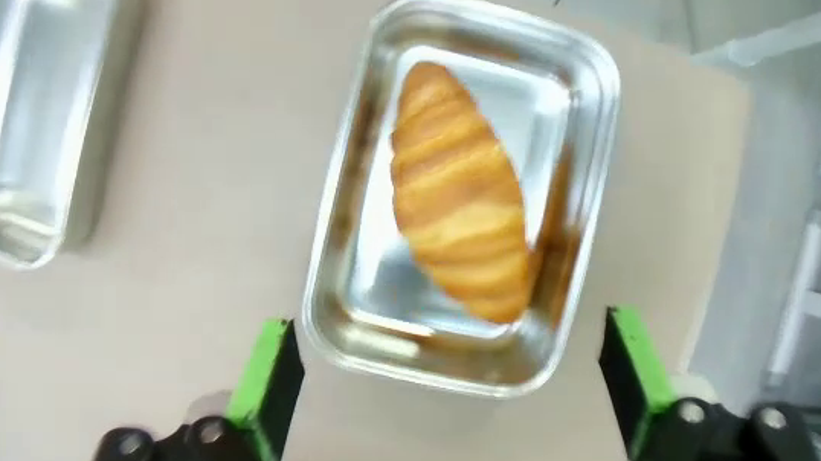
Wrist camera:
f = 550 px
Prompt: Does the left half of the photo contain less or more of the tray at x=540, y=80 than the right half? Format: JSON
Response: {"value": "less"}

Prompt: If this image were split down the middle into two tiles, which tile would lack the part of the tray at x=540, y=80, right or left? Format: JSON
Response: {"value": "left"}

